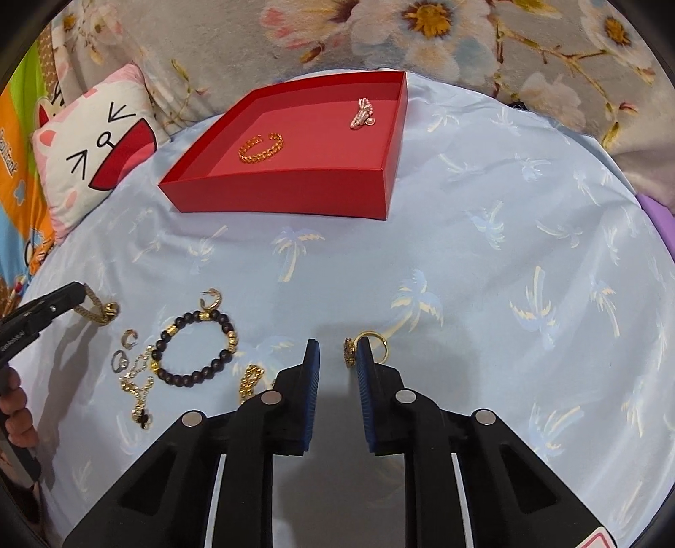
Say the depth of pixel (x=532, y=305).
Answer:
5.3 inches
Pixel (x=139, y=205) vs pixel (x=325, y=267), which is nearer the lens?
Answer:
pixel (x=325, y=267)
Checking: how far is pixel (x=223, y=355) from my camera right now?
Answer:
5.6 inches
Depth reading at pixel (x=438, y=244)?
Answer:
7.0 inches
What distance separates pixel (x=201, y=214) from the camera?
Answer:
9.7 inches
